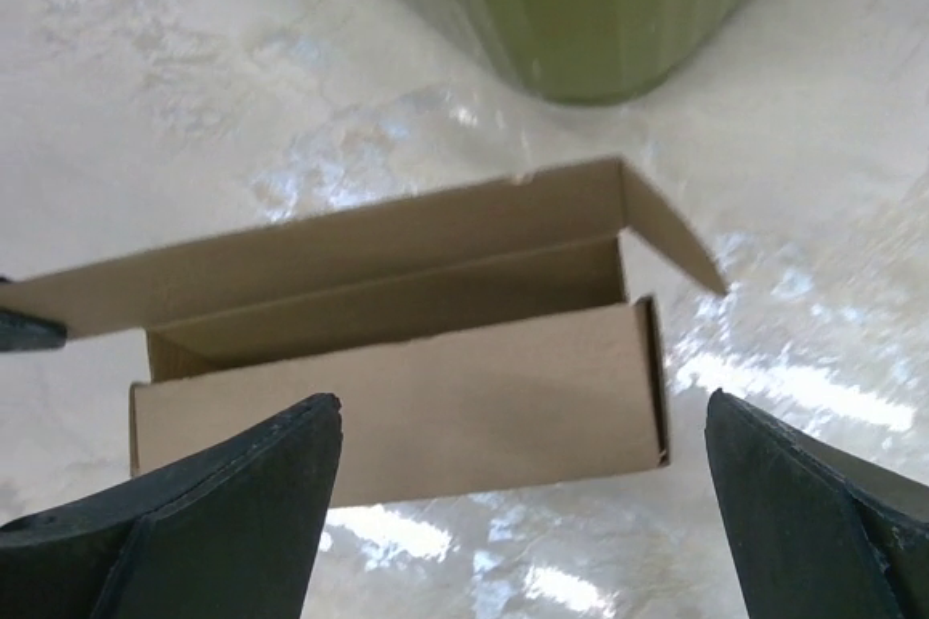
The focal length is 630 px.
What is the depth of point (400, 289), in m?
0.208
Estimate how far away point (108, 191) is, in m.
0.348
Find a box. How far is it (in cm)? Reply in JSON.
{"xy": [478, 337], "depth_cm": 19.4}
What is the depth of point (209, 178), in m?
0.336
